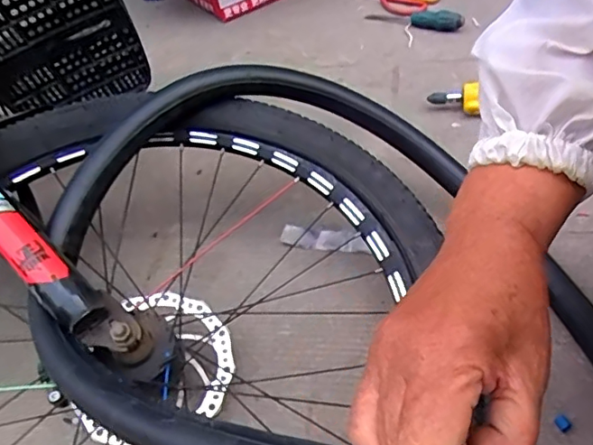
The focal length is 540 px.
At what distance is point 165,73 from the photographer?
3.289 feet

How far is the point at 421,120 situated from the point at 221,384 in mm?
488

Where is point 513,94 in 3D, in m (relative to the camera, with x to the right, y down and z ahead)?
(0.112, -0.066, 0.275)

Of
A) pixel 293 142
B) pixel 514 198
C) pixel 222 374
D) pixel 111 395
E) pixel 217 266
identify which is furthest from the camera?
pixel 217 266

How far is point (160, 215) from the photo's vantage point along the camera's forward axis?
0.75 metres

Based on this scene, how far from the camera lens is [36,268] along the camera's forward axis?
1.518 ft

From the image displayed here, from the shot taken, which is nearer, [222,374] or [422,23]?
[222,374]

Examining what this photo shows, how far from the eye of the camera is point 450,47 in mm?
919

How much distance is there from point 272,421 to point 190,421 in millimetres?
185

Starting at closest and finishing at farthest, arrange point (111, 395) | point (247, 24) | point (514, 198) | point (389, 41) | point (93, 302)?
point (514, 198) → point (111, 395) → point (93, 302) → point (389, 41) → point (247, 24)

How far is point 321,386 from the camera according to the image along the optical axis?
1.747 ft

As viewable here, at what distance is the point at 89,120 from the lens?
1.986 ft

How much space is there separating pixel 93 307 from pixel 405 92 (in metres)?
0.59

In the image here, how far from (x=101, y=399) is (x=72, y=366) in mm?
47

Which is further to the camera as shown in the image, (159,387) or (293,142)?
(293,142)

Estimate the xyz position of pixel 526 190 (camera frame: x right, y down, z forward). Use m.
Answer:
(0.113, -0.016, 0.259)

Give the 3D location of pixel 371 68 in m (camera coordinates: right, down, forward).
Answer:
(0.127, -0.259, 0.916)

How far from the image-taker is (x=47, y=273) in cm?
46.0

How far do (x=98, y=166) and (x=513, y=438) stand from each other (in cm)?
45.2

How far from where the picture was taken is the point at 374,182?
0.56 m

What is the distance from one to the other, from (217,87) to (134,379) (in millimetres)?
309

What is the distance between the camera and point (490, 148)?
0.28 meters

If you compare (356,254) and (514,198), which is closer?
(514,198)
